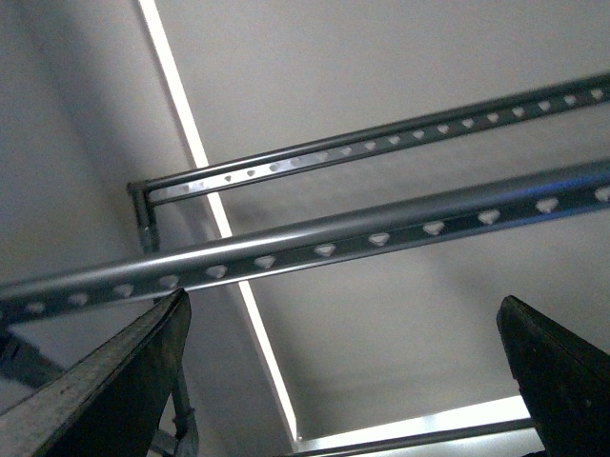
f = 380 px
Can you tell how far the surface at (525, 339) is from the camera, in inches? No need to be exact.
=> Approx. 3 in.
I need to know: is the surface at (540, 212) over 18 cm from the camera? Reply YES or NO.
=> YES.
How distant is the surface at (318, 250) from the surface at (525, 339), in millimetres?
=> Approx. 290 mm.
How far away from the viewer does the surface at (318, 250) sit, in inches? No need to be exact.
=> Approx. 15 in.
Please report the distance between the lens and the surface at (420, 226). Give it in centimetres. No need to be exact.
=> Approx. 37 cm.
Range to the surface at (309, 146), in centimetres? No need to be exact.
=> Approx. 82 cm.
